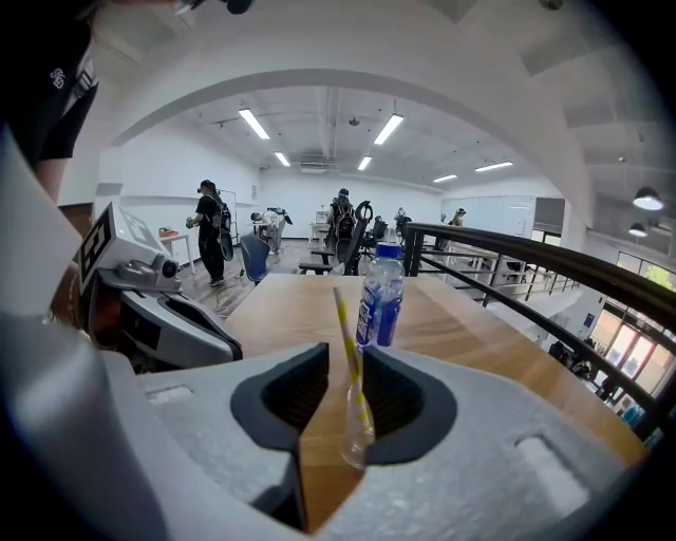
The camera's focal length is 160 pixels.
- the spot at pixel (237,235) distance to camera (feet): 14.9
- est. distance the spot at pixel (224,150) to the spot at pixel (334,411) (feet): 18.2
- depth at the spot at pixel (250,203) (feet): 16.7
